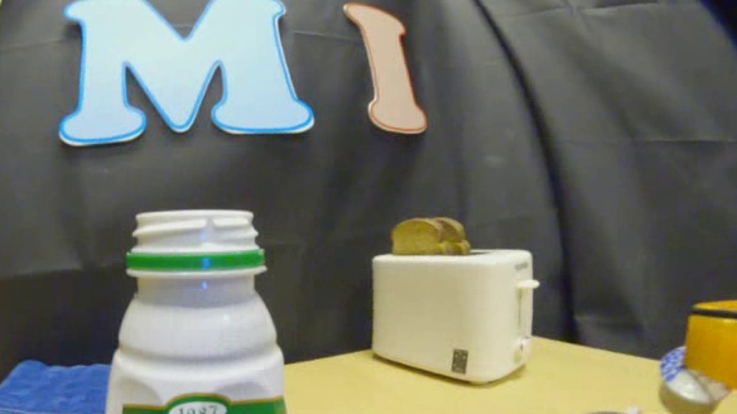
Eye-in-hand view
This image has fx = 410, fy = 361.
Is the spot at pixel [409, 27] nearer to the point the photo was taken from than the spot at pixel [489, 403]? Write 1 for yes and 0 for no. 0
What's the as-the-crow-flies distance from the white toaster seen at [453, 311] to the spot at pixel [263, 126] (centimeters)? 35.6
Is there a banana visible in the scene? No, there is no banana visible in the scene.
Which is further into the scene, the spot at pixel [263, 126] or the white toaster seen at [453, 311]? spot at pixel [263, 126]
From where this photo was taken, how far away is the spot at pixel [19, 322] (centimeters)? 32.5
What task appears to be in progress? The scene suggests that bread is being toasted, although no action is clearly visible.
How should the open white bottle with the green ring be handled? Keep it upright and grip gently.
